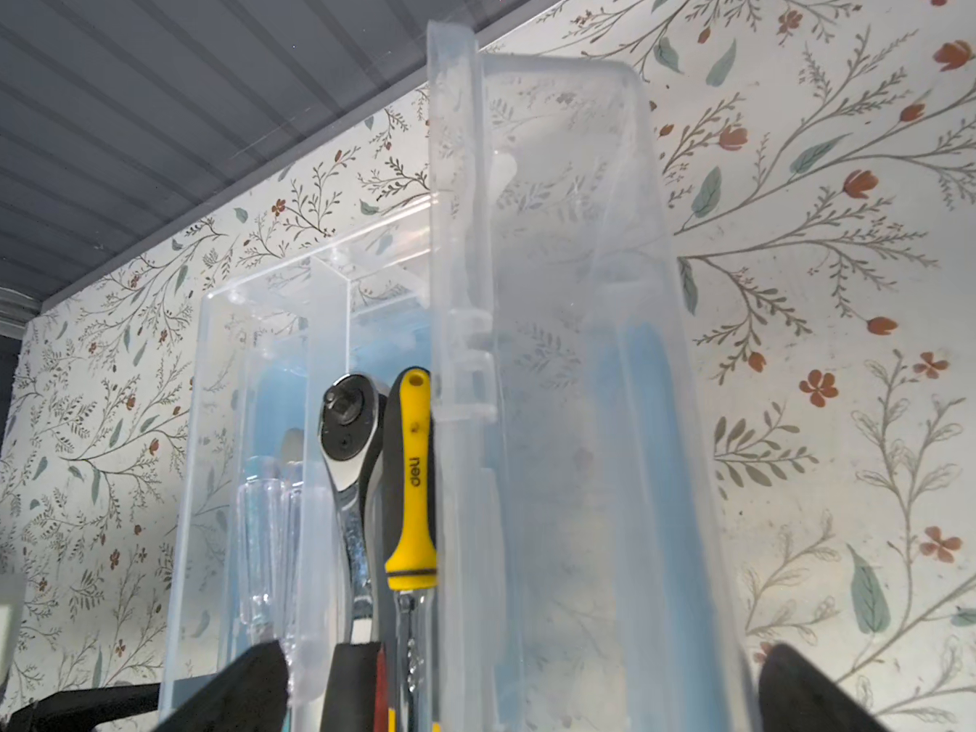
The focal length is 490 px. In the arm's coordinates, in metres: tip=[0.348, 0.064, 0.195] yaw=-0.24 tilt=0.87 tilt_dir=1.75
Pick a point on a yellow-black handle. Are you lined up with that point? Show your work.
Yellow-black handle: at (408, 445)
Spot straight below the gripper: (671, 602)
Gap right in the picture ≈ -0.048 m
Gap up in the picture ≈ 0.051 m
Picture right, in the arm's axes = (cos(yaw), sin(yaw)) = (cos(-0.24), sin(-0.24)) = (0.971, -0.238)
Picture up, in the arm's axes = (-sin(yaw), cos(yaw)) = (0.238, 0.971)
Move = gap right × picture right + gap up × picture up = -0.048 × (0.971, -0.238) + 0.051 × (0.238, 0.971) = (-0.034, 0.061) m
New position = tip + move = (0.348, 0.064) + (-0.034, 0.061) = (0.314, 0.125) m
Distance to move = √((-0.034)² + 0.061²) = 0.070 m
Lined up (within 0.02 m)? 0.070 ≥ 0.02, so no
